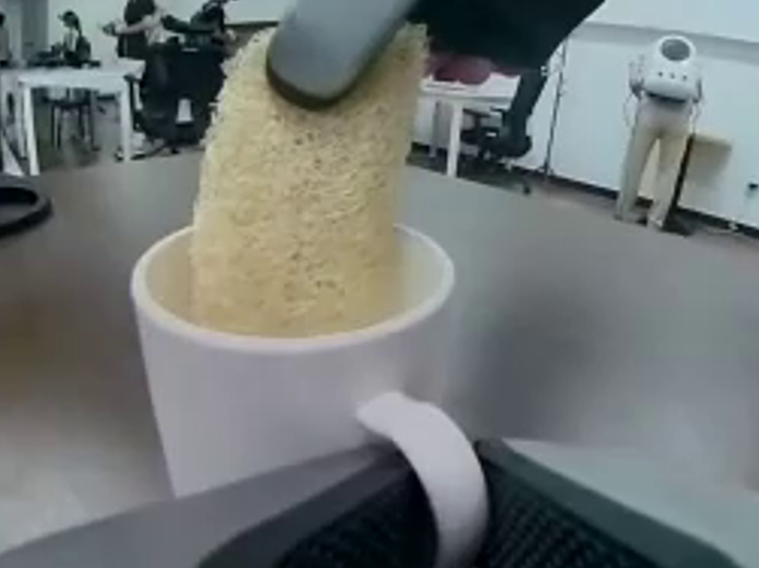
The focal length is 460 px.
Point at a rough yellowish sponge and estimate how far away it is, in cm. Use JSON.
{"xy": [297, 203], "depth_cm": 11.5}
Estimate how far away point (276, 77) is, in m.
0.108
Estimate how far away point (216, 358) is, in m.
0.098
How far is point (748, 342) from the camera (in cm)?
27.4
